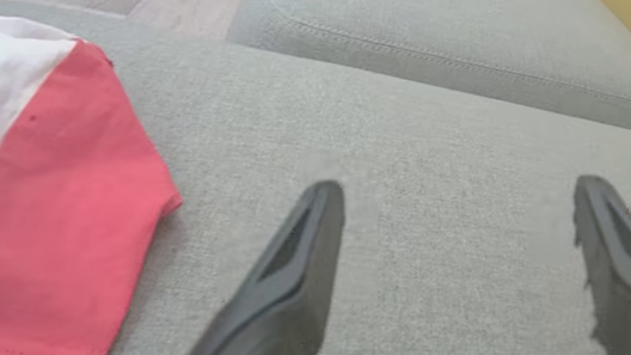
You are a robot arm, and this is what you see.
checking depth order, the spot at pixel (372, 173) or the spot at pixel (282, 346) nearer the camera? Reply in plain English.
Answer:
Of the spot at pixel (372, 173) and the spot at pixel (282, 346), the camera is closer to the spot at pixel (282, 346).
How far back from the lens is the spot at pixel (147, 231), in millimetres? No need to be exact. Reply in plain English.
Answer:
From the viewpoint of this photo, the spot at pixel (147, 231) is 249 millimetres away.
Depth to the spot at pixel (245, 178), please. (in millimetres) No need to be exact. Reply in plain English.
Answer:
In this image, the depth of the spot at pixel (245, 178) is roughly 309 millimetres.
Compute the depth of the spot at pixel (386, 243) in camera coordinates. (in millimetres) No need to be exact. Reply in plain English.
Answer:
The distance between the lens and the spot at pixel (386, 243) is 283 millimetres.
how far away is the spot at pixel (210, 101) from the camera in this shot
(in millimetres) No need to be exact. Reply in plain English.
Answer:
Measured from the camera, the spot at pixel (210, 101) is 368 millimetres away.
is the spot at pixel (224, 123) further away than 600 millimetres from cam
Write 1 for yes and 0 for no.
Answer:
0
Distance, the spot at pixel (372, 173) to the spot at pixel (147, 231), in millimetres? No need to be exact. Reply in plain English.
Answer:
A straight line from the spot at pixel (372, 173) to the spot at pixel (147, 231) would be 125 millimetres long.
